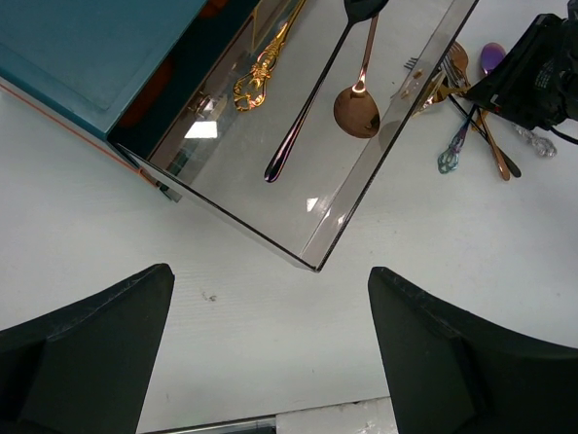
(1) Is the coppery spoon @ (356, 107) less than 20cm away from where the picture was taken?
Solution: no
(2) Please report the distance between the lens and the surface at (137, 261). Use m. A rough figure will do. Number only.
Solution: 0.42
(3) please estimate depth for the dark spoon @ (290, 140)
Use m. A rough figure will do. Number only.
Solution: 0.31
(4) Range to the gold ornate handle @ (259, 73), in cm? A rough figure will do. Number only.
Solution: 29
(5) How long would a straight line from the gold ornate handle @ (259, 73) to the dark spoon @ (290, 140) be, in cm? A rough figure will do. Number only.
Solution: 6
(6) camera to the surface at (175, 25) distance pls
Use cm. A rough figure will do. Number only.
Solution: 22
